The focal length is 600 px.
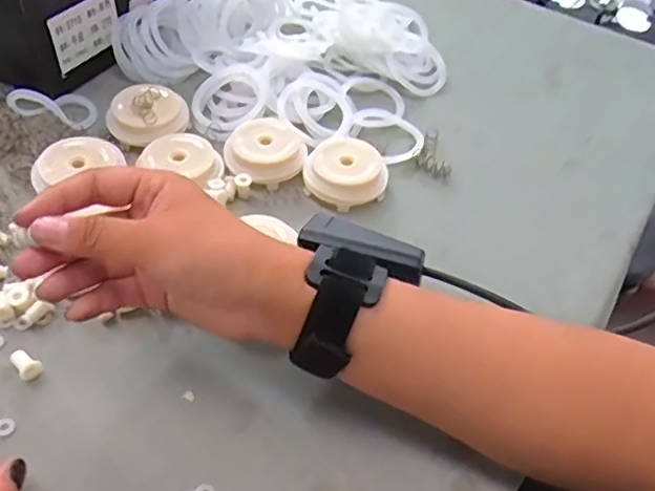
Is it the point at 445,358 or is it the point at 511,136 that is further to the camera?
the point at 511,136

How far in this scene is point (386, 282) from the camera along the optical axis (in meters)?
0.291

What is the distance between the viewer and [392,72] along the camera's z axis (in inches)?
19.74

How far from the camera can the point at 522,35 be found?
538mm

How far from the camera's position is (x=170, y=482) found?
28.4 cm

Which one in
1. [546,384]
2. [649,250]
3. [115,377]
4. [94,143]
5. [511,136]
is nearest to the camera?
[546,384]

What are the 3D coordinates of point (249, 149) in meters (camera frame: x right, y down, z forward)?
(-0.054, -0.067, 0.418)

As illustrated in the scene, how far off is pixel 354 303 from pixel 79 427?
15.3cm

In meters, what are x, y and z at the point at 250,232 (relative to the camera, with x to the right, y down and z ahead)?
(-0.038, -0.006, 0.293)

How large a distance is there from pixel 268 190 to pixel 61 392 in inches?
7.22

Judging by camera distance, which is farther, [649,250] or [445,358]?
[649,250]

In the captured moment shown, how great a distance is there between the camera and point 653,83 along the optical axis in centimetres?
51.7

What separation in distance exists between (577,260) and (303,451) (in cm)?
23.5

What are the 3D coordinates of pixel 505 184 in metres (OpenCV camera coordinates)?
(0.132, -0.046, 0.448)

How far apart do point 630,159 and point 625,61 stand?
0.418ft

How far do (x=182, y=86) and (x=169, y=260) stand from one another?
10.36 inches

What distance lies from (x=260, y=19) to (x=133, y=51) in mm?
116

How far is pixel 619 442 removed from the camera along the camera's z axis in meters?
0.256

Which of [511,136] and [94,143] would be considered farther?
[511,136]

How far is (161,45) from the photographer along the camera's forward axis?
49.2 cm

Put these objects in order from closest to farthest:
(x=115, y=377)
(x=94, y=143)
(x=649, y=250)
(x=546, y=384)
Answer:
(x=546, y=384) < (x=115, y=377) < (x=94, y=143) < (x=649, y=250)

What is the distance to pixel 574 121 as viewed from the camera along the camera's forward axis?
480 mm

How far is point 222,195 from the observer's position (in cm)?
39.5
